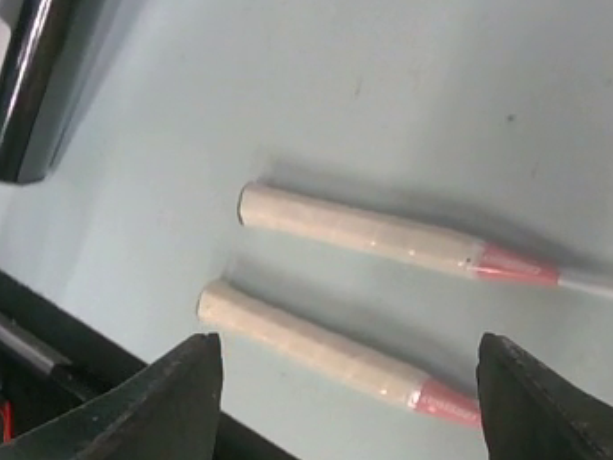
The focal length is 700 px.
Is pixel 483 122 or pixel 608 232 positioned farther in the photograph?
pixel 483 122

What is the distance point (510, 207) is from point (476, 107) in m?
0.066

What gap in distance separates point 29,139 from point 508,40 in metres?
0.349

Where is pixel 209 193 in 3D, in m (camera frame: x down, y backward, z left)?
(-0.026, -0.510, 0.069)

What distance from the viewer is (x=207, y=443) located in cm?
13.5

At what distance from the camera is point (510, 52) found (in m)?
0.417

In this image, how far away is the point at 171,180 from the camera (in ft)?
1.734

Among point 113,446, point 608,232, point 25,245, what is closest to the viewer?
point 113,446

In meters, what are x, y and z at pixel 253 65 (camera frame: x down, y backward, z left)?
(-0.117, -0.507, 0.037)

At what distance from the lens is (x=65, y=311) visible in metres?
0.566

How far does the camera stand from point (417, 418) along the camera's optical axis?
1.341 feet

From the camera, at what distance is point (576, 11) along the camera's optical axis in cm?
40.2

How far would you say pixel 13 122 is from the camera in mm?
519

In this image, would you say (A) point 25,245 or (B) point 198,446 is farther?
(A) point 25,245

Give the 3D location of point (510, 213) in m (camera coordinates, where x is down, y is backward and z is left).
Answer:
(-0.010, -0.402, -0.119)

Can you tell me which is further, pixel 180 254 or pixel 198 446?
pixel 180 254

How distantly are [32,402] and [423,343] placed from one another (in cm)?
32.5

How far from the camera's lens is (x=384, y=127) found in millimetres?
451

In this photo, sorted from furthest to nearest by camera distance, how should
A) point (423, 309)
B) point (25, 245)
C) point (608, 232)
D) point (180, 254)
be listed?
point (25, 245) → point (180, 254) → point (423, 309) → point (608, 232)

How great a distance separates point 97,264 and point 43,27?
0.176m

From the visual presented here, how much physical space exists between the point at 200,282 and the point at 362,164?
0.145 metres

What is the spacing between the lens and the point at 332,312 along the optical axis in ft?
1.467

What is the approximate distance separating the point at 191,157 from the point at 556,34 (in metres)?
0.266
